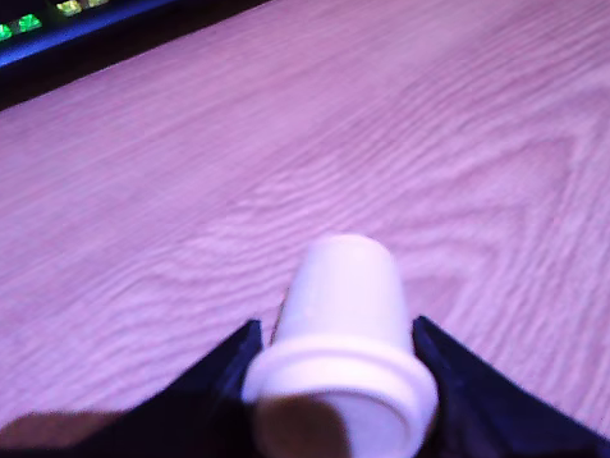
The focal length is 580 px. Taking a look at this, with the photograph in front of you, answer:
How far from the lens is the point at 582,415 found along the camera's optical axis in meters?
0.129

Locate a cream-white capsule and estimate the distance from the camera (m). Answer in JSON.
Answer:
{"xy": [342, 360], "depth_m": 0.095}

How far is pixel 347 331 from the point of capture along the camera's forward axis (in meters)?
0.099

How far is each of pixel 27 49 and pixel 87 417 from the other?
0.117 metres

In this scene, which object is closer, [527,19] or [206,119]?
[206,119]

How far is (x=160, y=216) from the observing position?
16.4cm

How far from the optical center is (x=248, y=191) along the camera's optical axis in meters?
0.170

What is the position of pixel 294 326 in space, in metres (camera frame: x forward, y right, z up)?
(0.105, -0.002, -0.018)

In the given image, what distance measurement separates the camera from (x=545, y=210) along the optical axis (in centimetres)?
16.8

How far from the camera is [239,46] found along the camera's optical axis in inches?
8.65

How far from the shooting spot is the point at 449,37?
0.226m

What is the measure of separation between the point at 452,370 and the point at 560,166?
0.106 meters

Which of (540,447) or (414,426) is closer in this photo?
(540,447)

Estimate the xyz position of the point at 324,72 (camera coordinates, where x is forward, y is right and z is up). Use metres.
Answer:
(0.210, 0.007, 0.058)

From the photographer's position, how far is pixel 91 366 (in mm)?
134

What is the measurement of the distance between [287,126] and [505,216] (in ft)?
0.245

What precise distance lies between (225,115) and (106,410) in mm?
102

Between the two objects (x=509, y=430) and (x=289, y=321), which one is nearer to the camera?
(x=509, y=430)
